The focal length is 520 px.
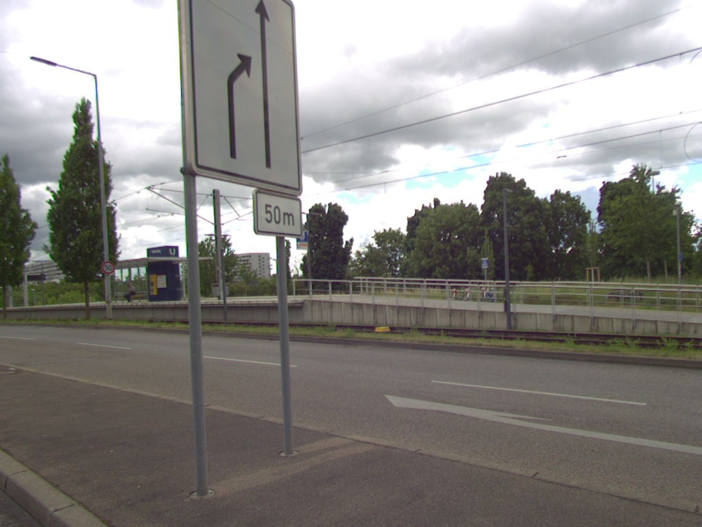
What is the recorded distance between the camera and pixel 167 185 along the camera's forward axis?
27489mm

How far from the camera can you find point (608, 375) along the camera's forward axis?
8.04 meters

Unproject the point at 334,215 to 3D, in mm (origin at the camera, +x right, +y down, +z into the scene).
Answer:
(-1738, -5093, 58003)

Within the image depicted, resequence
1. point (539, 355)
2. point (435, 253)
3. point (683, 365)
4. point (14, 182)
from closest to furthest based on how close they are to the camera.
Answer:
point (683, 365) → point (539, 355) → point (14, 182) → point (435, 253)

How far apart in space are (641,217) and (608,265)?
10118 mm

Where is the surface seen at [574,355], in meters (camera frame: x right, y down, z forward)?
(4.29, 1.71, 9.79)

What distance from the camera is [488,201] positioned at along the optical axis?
44.6 meters

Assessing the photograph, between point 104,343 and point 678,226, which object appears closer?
point 104,343

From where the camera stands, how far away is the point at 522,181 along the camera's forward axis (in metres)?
45.4

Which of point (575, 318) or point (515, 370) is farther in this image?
point (575, 318)

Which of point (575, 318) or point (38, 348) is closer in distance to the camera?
point (38, 348)

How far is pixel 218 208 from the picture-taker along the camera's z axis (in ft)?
104

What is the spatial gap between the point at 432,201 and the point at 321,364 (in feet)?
140

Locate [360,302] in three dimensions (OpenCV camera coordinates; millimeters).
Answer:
(466, 1686, 22887)

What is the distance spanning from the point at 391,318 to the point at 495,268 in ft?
81.9

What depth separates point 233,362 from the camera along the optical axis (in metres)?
10.8

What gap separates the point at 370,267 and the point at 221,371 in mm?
32726

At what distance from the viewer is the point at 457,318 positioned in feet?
62.4

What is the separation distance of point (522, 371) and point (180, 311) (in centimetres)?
2553

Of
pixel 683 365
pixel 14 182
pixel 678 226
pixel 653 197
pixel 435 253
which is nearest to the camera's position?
pixel 683 365

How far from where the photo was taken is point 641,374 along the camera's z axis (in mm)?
8121

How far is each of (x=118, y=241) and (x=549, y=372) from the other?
2400 centimetres

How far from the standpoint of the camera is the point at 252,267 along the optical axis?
51345 millimetres
